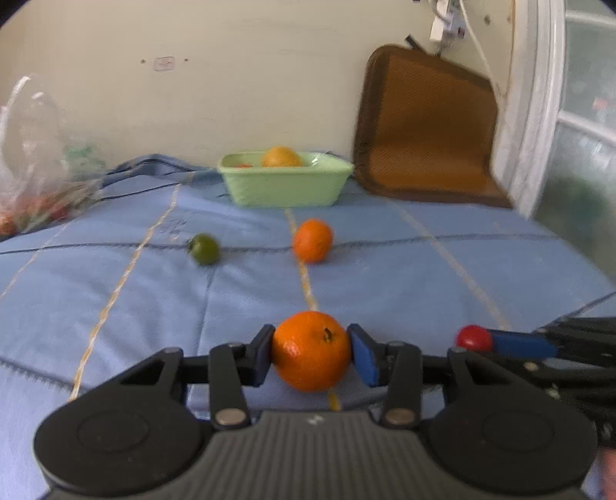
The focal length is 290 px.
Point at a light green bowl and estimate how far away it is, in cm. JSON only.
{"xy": [317, 183], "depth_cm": 33.5}
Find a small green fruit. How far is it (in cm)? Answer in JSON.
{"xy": [204, 249], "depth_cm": 21.8}
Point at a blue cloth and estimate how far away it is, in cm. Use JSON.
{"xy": [414, 273], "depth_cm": 24.4}
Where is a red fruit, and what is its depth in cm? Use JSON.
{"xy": [473, 337], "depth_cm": 15.2}
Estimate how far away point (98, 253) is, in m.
0.22
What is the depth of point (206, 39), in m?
0.33
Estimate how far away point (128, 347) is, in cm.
14.5
